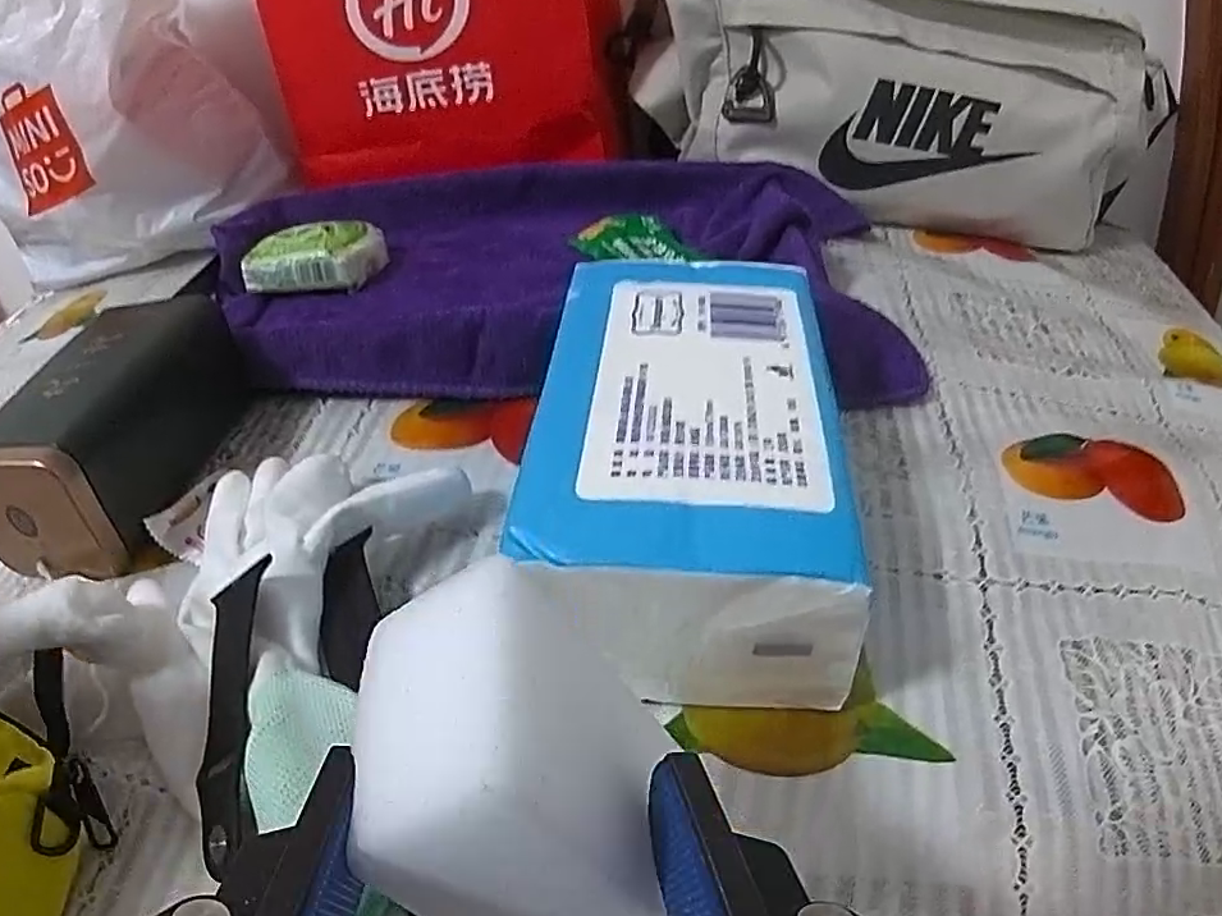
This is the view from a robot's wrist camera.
> If the robot picked up the blue tissue pack, which horizontal direction would it need to carry it to reach the purple towel seen at 466,285?
Left
> Which vertical direction in the frame gets the purple towel seen at 466,285 over to the blue tissue pack?
Down
> Quick one: in the image, is the grey Nike bag seen at 984,106 right of the blue tissue pack or left of it?
Right
> Seen in the photo, is the grey Nike bag seen at 984,106 positioned left or right of the white sponge block seen at 508,752?
Right
> Picture-wise, does getting the blue tissue pack to the grey Nike bag seen at 984,106 require moving it down or up?
Up
> hey, quick one: if someone slid the grey Nike bag seen at 984,106 over to the blue tissue pack, would it be getting closer to the camera or farther from it?
Closer
